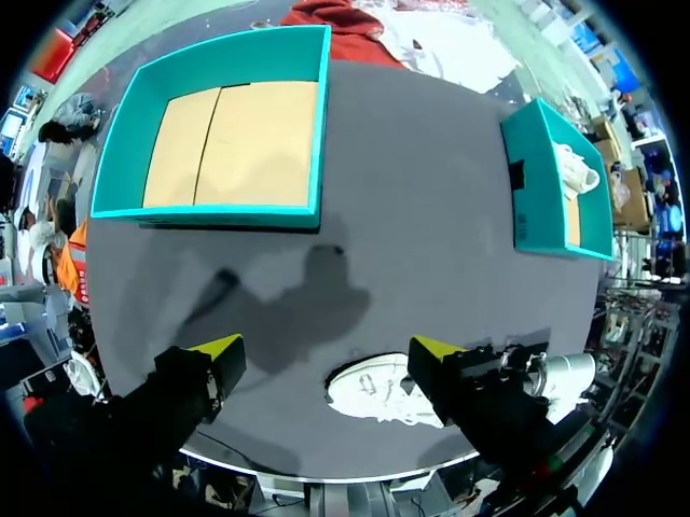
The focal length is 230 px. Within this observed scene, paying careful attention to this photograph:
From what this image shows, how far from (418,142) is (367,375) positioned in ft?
1.318

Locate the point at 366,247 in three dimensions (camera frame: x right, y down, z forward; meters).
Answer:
(0.048, -0.014, 0.356)

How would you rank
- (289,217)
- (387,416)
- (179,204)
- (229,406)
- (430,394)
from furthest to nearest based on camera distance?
(229,406) → (179,204) → (387,416) → (289,217) → (430,394)

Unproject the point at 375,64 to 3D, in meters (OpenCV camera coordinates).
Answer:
(0.085, -0.400, 0.343)

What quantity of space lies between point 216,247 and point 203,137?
0.687 ft

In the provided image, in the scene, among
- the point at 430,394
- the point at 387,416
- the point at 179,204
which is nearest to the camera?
the point at 430,394

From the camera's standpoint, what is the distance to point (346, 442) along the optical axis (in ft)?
1.212

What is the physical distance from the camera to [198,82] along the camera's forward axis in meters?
0.290

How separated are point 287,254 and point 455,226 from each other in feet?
0.953

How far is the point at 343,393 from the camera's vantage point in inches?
12.10

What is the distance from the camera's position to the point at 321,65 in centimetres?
20.5

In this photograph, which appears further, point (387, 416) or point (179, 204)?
point (179, 204)

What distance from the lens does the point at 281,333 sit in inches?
14.01

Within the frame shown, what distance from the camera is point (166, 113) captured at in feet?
1.053

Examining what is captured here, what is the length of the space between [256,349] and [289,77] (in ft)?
1.624

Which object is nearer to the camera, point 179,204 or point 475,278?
point 179,204

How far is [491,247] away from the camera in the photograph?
0.365m

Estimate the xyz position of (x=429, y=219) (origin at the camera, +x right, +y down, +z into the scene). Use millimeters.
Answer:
(159, -62, 358)

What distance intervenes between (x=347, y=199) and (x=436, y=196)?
155 mm

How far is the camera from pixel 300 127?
13.26 inches

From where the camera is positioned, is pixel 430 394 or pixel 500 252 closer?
pixel 430 394

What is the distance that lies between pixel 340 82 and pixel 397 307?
427 mm

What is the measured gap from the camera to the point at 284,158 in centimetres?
33.8
